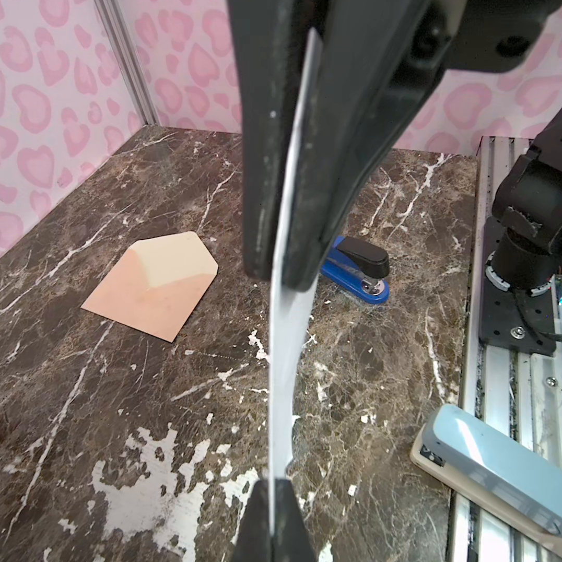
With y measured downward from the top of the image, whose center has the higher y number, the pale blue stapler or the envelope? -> The pale blue stapler.
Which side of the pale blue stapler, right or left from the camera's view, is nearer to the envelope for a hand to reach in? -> Left.
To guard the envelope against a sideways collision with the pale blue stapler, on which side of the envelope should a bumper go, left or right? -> Right.
